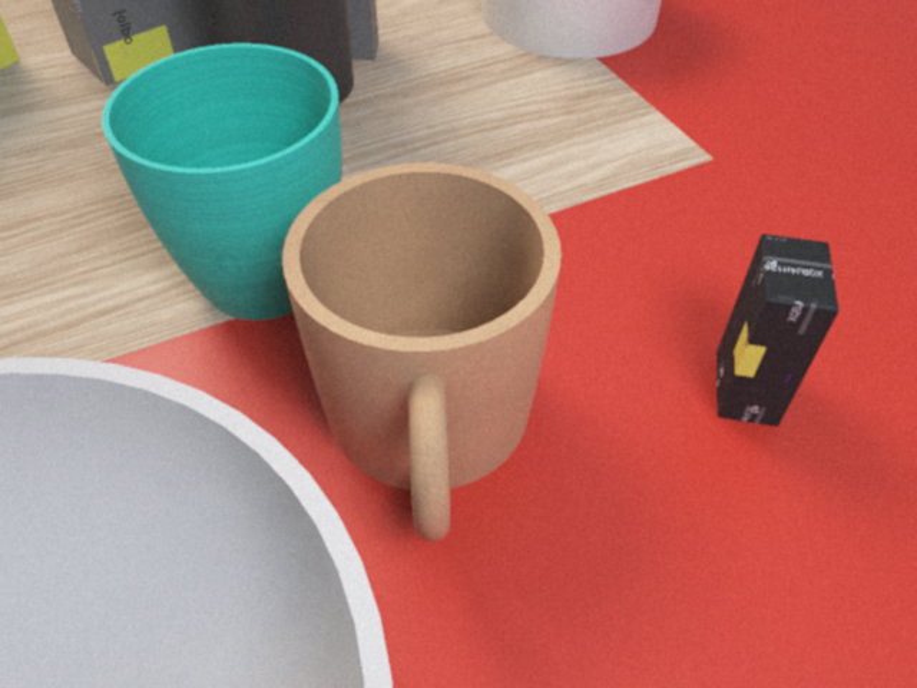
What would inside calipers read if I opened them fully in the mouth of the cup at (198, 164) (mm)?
74 mm
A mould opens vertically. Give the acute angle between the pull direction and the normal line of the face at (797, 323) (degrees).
90°
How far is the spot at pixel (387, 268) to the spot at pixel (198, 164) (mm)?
98 mm
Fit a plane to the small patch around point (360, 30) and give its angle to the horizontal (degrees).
90°
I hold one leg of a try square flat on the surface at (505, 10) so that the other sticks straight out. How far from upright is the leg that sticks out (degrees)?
89°
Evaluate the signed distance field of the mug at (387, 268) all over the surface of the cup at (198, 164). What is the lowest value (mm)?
17 mm
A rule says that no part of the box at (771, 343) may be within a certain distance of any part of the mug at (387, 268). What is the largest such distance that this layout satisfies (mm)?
63 mm
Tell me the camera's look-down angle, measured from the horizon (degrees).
49°
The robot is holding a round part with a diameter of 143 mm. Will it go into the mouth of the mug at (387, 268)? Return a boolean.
false
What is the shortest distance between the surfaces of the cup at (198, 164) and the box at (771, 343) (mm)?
145 mm
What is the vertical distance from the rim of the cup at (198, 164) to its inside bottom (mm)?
78 mm
